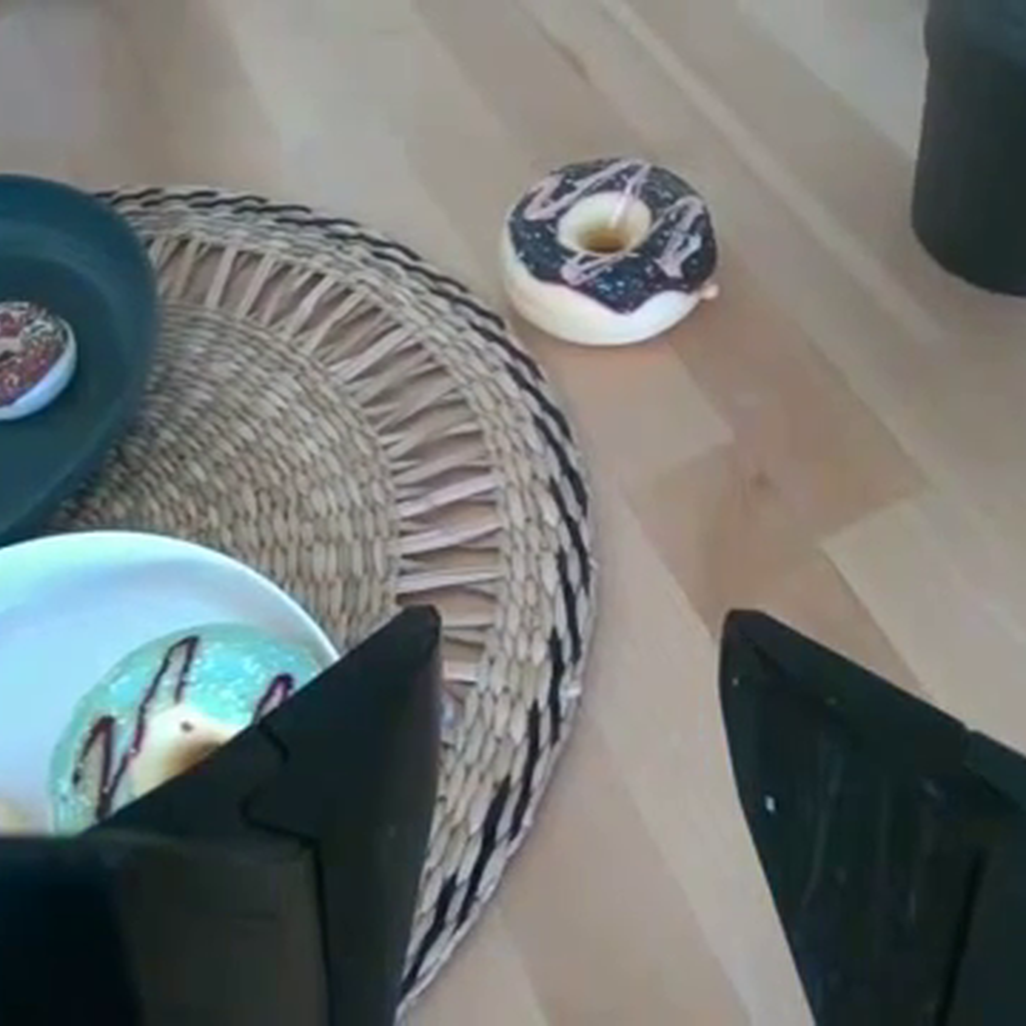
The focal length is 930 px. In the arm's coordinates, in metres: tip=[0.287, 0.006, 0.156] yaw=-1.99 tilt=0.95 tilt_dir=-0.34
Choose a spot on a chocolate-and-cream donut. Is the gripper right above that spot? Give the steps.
Chocolate-and-cream donut: at (608, 229)
Where the gripper would land: (610, 918)
Gap right in the image ≈ 0.014 m
Gap up in the image ≈ 0.235 m
Image right, in the arm's axes = (cos(yaw), sin(yaw)) = (cos(-1.99), sin(-1.99)) = (-0.407, -0.913)
Image up, in the arm's axes = (-sin(yaw), cos(yaw)) = (0.913, -0.407)
Move = gap right · image right + gap up · image up = 0.014 · (-0.407, -0.913) + 0.235 · (0.913, -0.407) = (0.209, -0.108) m
New position = tip + move = (0.287, 0.006) + (0.209, -0.108) = (0.496, -0.102) m
Length of the move = √(0.209² + (-0.108)²) = 0.235 m
Lined up (within 0.02 m)? 0.235 ≥ 0.02, so no
